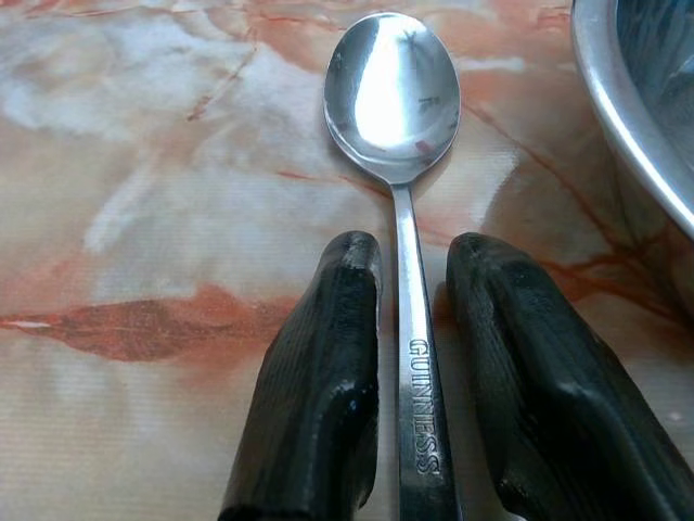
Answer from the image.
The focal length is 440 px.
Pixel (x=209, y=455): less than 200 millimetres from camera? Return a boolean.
True
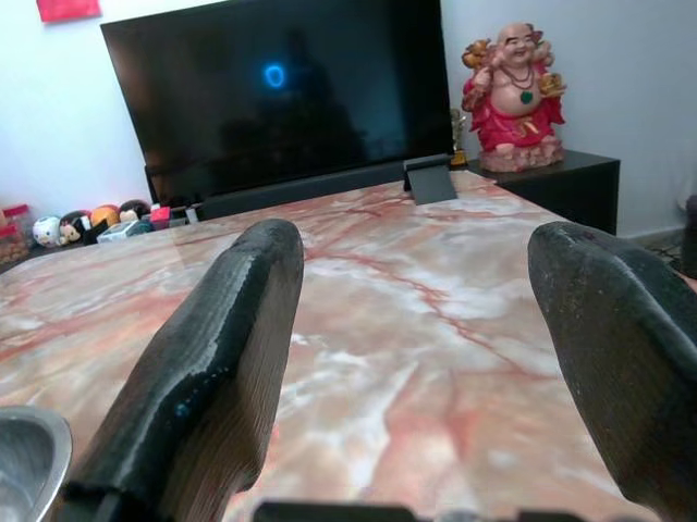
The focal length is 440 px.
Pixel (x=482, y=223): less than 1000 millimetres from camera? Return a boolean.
True
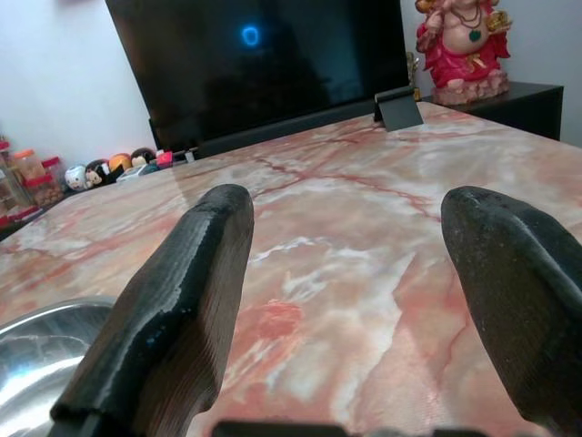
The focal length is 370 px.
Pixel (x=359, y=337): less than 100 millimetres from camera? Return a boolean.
False
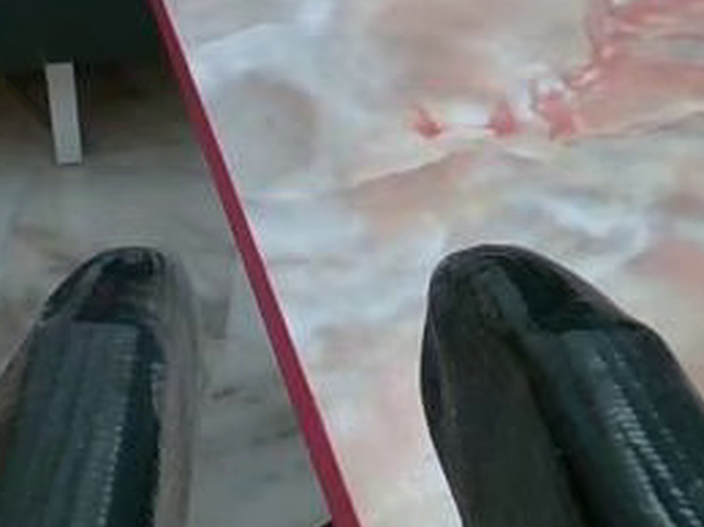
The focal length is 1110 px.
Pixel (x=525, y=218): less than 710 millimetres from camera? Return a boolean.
True
